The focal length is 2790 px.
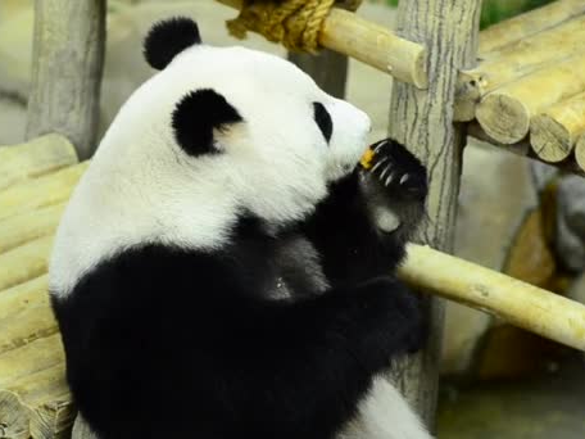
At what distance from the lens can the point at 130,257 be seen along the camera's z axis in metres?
5.42

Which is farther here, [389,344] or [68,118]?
[68,118]

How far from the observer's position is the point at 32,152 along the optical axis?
8.30 metres

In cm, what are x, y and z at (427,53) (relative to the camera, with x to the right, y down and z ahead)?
(33, -41, 690)

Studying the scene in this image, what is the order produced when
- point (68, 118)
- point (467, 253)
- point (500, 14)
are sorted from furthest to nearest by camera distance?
point (500, 14) → point (467, 253) → point (68, 118)

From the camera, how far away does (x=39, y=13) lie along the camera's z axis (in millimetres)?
8349

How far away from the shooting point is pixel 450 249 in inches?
291

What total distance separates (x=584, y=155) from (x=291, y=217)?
35.3 inches

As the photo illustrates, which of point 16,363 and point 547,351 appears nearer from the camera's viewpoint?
point 16,363

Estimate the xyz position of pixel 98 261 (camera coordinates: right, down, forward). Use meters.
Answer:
(-0.38, 0.08, 5.49)

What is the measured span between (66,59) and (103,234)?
9.52 feet

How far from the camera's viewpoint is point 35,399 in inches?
236

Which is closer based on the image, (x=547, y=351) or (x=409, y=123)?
(x=409, y=123)

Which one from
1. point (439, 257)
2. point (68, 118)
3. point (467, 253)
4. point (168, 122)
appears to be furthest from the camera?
point (467, 253)

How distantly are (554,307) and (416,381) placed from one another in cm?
128

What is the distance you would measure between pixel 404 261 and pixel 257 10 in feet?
3.62

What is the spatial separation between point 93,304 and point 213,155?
383 mm

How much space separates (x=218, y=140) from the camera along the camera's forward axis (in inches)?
219

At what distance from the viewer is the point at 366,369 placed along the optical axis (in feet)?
18.3

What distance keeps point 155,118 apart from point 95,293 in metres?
0.38

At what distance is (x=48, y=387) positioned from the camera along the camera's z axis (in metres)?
6.11

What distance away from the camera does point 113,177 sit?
5.61 metres

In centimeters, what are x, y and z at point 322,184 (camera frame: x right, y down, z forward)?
(6, -7, 585)
